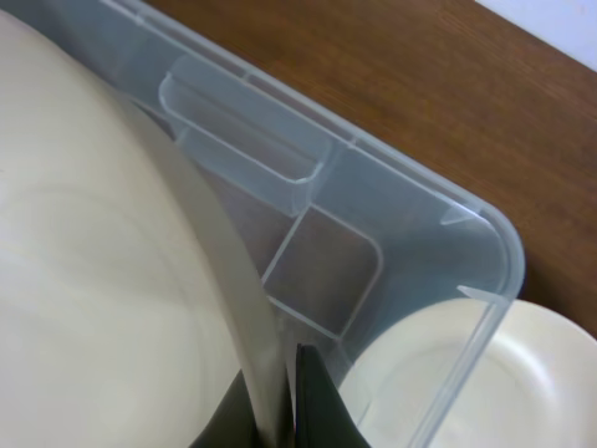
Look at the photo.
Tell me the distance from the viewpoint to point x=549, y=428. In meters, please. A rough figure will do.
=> 0.30 metres
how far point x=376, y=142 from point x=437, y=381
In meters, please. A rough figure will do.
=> 0.18 metres
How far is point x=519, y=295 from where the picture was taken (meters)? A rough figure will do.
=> 0.31 metres
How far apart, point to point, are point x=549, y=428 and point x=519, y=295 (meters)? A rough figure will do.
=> 0.09 metres
